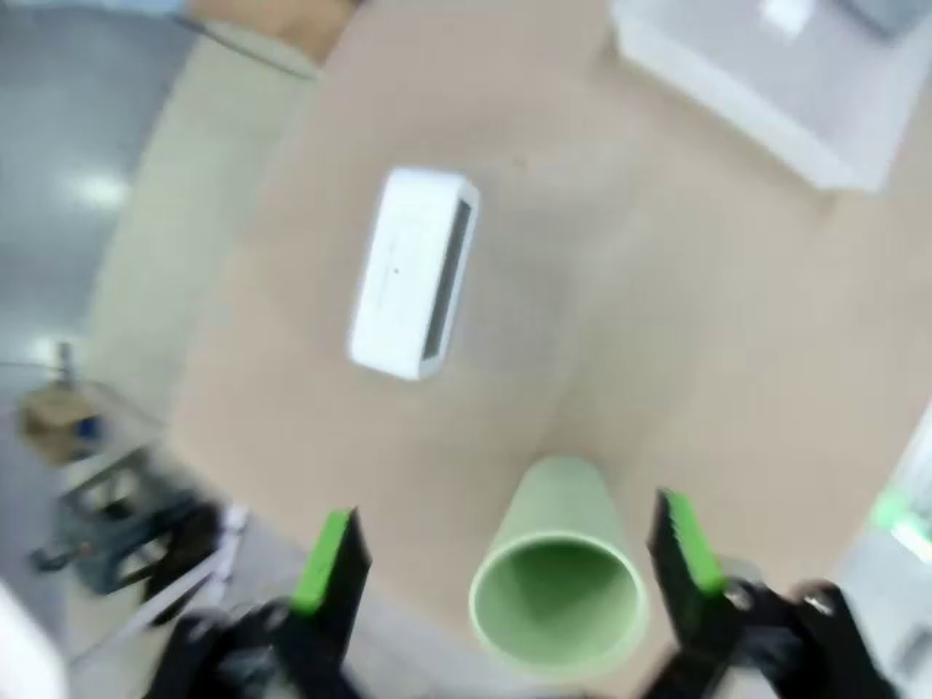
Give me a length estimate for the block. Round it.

Around 5 inches long.

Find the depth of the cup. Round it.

I'd say 12 inches.

